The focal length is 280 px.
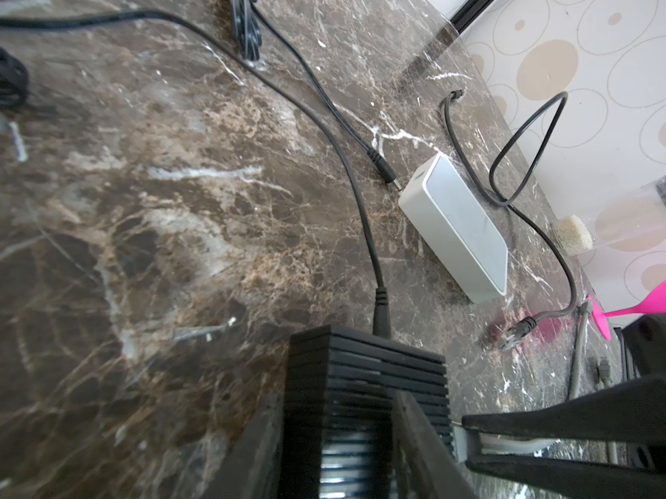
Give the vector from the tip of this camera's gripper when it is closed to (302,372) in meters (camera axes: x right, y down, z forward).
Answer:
(-0.011, -0.012, 0.000)

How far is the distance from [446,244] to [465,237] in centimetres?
1.4

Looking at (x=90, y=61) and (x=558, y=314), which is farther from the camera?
(x=558, y=314)

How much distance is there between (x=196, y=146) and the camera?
0.12 meters

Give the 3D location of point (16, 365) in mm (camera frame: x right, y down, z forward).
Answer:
(-76, 26, 68)

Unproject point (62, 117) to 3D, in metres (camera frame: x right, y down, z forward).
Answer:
(-0.088, -0.040, 0.093)

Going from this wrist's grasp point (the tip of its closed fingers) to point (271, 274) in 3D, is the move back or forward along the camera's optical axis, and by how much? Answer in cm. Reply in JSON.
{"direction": "forward", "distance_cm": 2.5}

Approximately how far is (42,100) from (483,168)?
0.41m

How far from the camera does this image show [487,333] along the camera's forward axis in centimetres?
21.6

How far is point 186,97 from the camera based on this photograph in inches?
4.91

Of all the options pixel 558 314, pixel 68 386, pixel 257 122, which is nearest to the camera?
pixel 68 386

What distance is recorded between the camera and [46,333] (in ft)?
0.24

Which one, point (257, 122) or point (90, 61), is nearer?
point (90, 61)

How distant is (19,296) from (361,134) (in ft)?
0.63

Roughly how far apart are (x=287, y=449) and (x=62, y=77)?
0.14 metres

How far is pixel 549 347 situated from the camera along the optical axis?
11.26 inches

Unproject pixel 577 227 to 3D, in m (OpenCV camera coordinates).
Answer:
(0.421, -0.035, 0.474)

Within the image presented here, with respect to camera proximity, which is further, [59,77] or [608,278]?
[608,278]

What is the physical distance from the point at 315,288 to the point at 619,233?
0.62m

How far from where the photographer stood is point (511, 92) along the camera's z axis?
0.63 metres

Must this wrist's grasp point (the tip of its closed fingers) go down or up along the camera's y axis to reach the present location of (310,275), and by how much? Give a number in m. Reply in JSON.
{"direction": "up", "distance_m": 0.039}

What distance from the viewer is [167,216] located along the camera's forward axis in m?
0.10

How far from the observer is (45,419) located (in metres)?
0.07

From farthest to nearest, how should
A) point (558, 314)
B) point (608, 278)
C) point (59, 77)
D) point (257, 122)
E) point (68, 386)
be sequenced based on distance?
1. point (608, 278)
2. point (558, 314)
3. point (257, 122)
4. point (59, 77)
5. point (68, 386)

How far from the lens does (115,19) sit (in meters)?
0.12

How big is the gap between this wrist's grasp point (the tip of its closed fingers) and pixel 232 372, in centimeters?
3.7

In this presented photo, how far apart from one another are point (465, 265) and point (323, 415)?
0.16 metres
